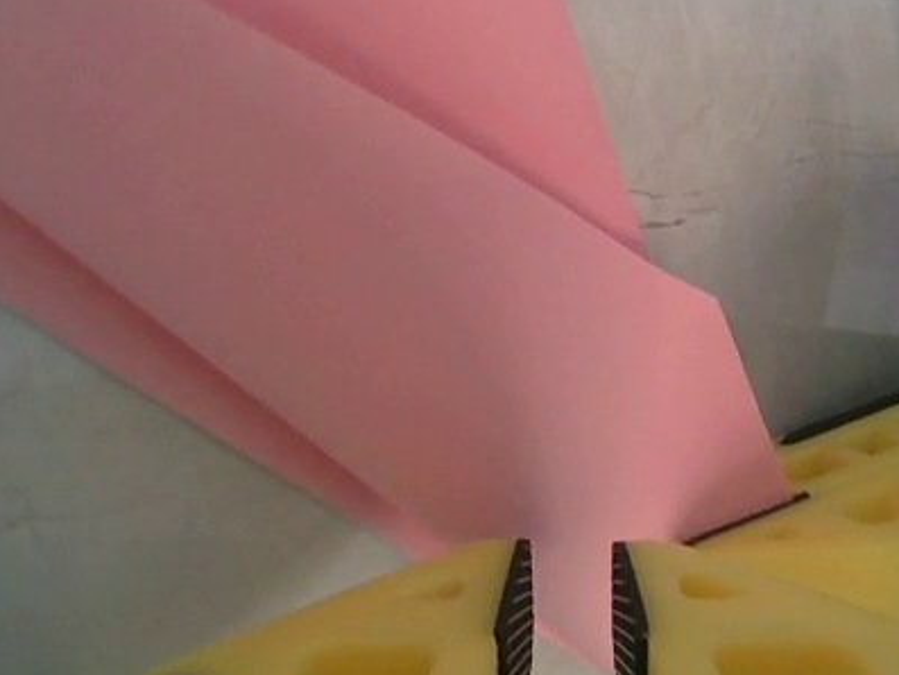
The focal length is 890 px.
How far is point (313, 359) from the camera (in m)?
0.090
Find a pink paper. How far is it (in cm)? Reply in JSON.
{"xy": [465, 338], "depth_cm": 10.0}
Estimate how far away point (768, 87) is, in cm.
14.9
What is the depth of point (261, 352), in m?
0.088
